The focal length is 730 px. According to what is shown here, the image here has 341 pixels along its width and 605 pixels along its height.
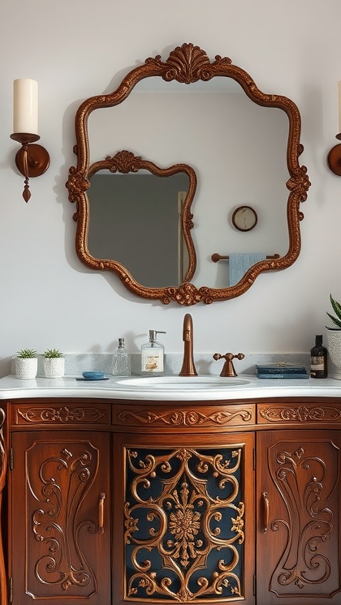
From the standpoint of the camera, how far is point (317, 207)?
2.58m

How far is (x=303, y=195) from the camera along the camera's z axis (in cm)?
254

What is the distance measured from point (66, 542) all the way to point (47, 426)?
344 millimetres

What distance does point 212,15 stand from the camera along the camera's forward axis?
2.60 meters

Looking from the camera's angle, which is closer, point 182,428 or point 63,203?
point 182,428

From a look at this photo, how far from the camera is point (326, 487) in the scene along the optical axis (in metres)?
2.12

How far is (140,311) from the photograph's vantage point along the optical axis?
257cm

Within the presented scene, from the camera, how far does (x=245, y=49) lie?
2.59 m

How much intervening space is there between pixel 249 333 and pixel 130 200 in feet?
2.05

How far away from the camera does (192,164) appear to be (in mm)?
2552

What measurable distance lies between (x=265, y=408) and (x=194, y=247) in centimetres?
69

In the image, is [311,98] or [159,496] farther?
[311,98]

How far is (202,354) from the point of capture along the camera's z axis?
255cm

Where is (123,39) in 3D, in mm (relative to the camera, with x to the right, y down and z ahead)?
(-166, -920, 2596)

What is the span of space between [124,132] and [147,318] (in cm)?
65

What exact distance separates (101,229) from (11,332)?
48 cm

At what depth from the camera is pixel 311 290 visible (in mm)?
2574

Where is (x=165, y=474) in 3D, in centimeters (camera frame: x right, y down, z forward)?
(-2, 49, 206)

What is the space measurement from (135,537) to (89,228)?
1.07 m

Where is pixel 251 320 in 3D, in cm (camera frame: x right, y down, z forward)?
(29, 6, 257)

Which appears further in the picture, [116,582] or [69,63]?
[69,63]
